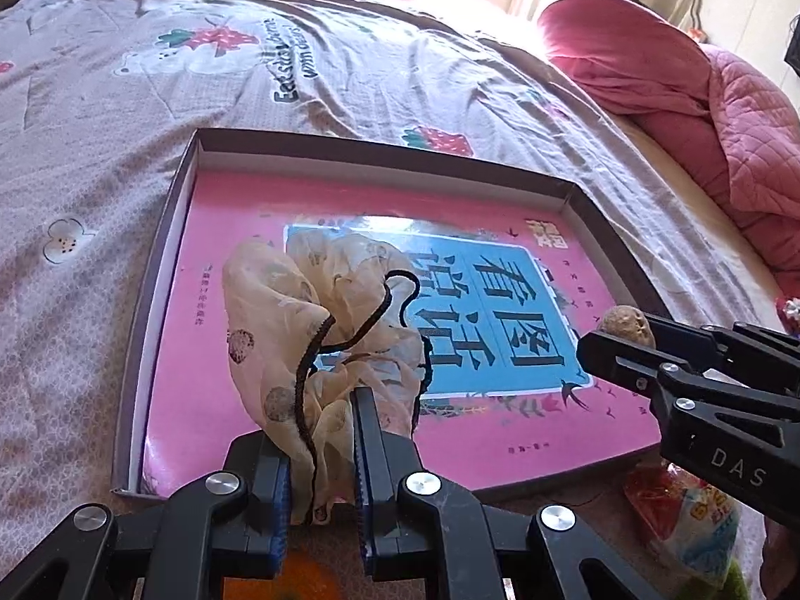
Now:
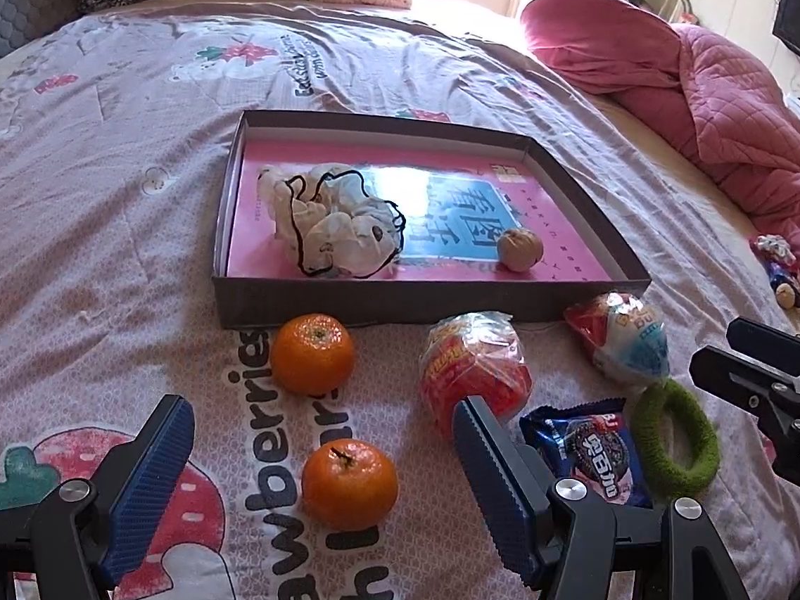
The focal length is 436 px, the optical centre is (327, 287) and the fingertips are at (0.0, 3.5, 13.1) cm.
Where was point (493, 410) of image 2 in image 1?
out of view
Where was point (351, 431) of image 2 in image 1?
out of view
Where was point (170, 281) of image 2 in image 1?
[66, 439]
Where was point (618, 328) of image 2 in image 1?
[691, 521]
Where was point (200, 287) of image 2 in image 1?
[108, 447]
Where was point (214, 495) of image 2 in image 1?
out of view
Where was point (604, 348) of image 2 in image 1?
[667, 540]
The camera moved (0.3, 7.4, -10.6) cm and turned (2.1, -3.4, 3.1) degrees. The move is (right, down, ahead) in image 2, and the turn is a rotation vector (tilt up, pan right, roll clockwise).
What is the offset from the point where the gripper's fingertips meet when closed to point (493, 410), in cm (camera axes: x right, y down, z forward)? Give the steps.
In image 1: out of view, so can't triangulate
Depth by eye ≈ 16.0 cm
Right of the camera ≈ 6.6 cm
Down from the camera ≈ 4.9 cm
From the fingertips = (right, down, depth) - fingertips = (6.6, 4.9, 16.0) - (0.0, 3.5, 13.1) = (6.6, 1.4, 2.9) cm
Between the fingers? no
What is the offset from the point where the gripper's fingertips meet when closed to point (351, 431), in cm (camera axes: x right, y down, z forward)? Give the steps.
In image 1: out of view, so can't triangulate
Depth by eye ≈ 19.6 cm
Right of the camera ≈ 1.1 cm
Down from the camera ≈ 6.7 cm
From the fingertips = (right, down, depth) - fingertips = (1.1, 6.7, 19.6) - (0.0, 3.5, 13.1) = (1.1, 3.2, 6.5) cm
Between the fingers? no
